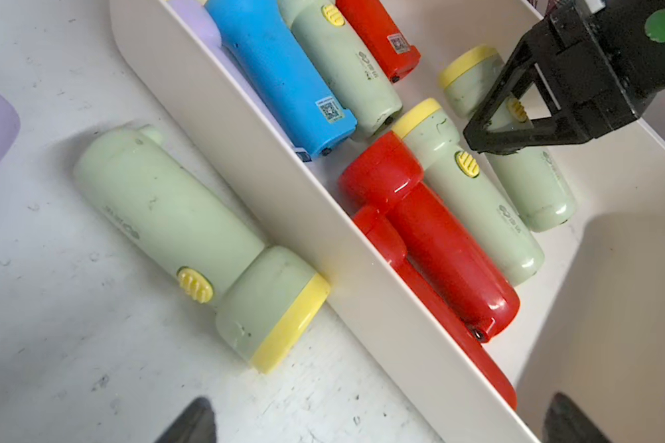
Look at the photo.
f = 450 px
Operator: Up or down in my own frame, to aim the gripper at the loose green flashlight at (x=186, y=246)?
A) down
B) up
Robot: A
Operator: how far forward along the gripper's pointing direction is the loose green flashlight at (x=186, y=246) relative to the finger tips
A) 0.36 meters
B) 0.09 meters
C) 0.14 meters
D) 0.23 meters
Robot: B
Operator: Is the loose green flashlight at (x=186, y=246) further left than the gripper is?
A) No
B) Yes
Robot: B
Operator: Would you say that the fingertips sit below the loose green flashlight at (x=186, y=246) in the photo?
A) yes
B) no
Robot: A
